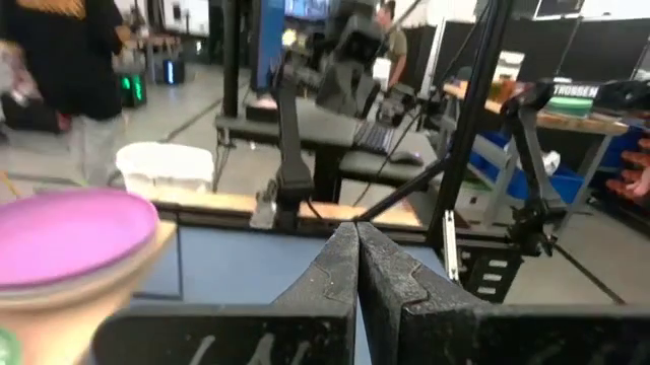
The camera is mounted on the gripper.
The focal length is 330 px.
the purple plate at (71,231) along-axis distance ahead of gripper: 22 cm.
the purple plate offset left or right of the fingertips: 29 cm to the left.
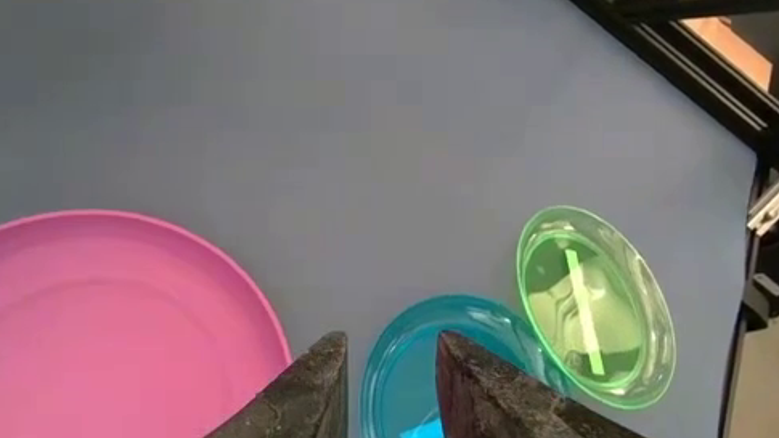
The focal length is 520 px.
the pink plate at (76,340) along-axis distance ahead of gripper: 13 cm.
the pink plate at (76,340) offset left or right of the fingertips: 15 cm to the left.
